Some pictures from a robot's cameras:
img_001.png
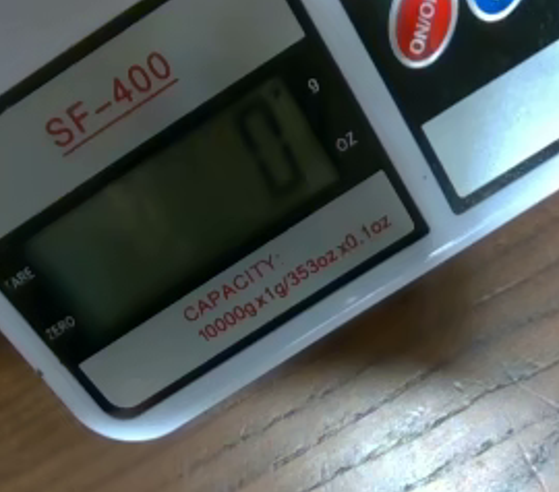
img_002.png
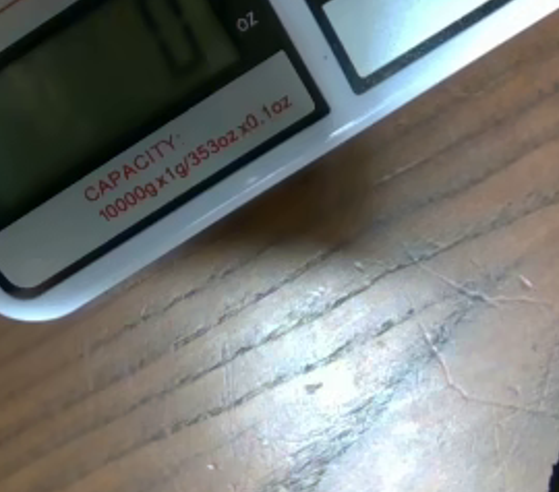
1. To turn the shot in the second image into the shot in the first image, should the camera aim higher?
yes
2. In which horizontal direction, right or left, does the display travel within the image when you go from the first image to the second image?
left
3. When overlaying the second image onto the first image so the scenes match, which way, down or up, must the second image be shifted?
down
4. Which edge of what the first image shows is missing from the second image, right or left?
left
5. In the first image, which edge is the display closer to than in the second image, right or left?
right
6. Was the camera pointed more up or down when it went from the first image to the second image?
down
